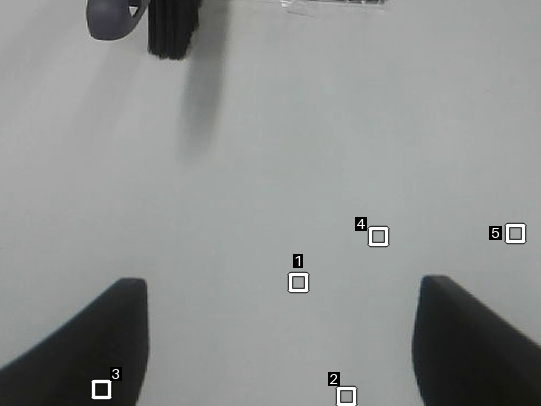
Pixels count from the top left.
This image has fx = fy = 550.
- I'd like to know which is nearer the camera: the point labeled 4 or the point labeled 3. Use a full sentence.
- Checking the point labeled 4 against the point labeled 3, the one with less depth is the point labeled 3.
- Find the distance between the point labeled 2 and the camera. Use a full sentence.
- Along the camera's viewing axis, the point labeled 2 is 33.2 cm out.
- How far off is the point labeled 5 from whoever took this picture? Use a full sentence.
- The point labeled 5 has a depth from the camera of 39.7 cm.
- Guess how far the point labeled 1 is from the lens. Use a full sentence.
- The scene depth at the point labeled 1 is 37.3 cm.
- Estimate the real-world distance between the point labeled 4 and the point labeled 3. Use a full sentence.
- Between the point labeled 4 and the point labeled 3, the distance is 32.0 cm.
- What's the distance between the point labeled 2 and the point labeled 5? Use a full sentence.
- Going straight from the point labeled 2 to the point labeled 5 covers 17.1 cm.
